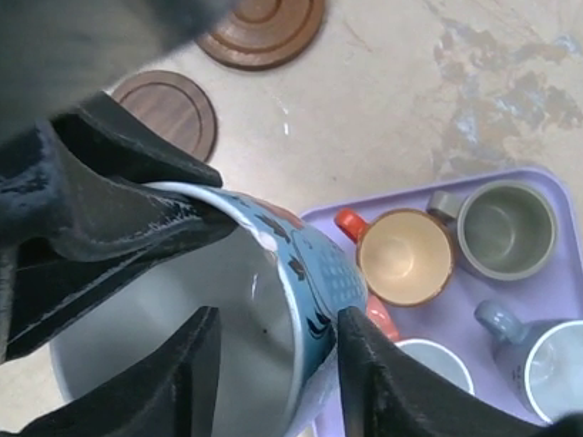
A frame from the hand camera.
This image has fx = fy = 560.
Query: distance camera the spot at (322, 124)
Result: The camera sees the spot at (322, 124) at a depth of 43.7 centimetres.
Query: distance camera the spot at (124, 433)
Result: The camera sees the spot at (124, 433) at a depth of 6.6 centimetres.
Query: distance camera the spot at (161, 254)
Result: The camera sees the spot at (161, 254) at a depth of 16.0 centimetres.
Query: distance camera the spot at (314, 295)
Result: The camera sees the spot at (314, 295) at a depth of 14.0 centimetres.
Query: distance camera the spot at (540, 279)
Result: The camera sees the spot at (540, 279) at a depth of 42.2 centimetres.
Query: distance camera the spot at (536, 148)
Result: The camera sees the spot at (536, 148) at a depth of 43.5 centimetres.
